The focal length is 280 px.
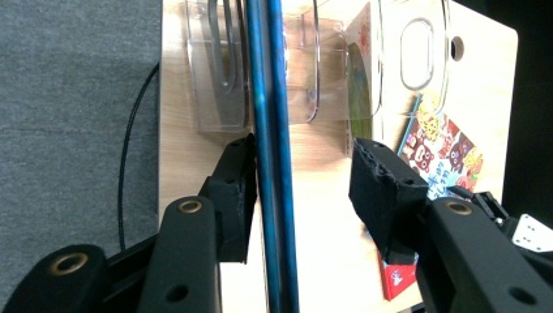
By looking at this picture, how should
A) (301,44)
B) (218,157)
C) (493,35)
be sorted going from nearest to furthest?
(218,157) → (301,44) → (493,35)

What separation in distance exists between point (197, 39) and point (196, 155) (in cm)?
13.0

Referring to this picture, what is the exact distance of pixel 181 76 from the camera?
0.312 m

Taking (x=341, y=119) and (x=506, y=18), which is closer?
(x=341, y=119)

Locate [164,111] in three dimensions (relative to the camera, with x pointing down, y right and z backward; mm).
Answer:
(-49, -121, -307)

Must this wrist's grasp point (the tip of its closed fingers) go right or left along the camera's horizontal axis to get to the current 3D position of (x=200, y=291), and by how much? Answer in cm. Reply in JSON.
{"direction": "left", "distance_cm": 2.3}

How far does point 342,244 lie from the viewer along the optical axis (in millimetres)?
452

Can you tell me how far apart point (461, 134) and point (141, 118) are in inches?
33.67

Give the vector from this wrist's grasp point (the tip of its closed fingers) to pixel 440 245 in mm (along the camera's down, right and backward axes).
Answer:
(19, 28, 47)

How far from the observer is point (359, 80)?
311 millimetres

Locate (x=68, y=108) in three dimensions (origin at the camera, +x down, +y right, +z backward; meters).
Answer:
(-0.133, -0.586, -0.791)

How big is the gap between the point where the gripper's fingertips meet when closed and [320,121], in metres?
0.307

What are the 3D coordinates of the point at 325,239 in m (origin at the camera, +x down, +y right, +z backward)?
(0.127, 0.075, -0.434)

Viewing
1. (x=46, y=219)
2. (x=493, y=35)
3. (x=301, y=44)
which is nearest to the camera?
(x=301, y=44)

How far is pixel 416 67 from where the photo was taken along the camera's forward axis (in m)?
0.331

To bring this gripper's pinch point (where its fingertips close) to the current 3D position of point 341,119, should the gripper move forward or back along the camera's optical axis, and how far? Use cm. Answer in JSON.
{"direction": "forward", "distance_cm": 22.9}

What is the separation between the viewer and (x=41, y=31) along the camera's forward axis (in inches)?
29.51

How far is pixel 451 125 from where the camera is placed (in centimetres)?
53.8

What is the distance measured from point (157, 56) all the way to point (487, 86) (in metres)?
0.903

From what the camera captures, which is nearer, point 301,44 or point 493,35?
point 301,44

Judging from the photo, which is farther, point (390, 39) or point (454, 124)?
point (454, 124)

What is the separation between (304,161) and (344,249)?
0.170 m

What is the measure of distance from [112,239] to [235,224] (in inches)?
38.05

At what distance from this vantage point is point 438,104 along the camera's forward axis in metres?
0.314

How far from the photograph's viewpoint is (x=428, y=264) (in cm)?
7.2

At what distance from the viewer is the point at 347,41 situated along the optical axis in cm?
33.6

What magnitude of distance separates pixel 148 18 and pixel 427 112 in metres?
0.874
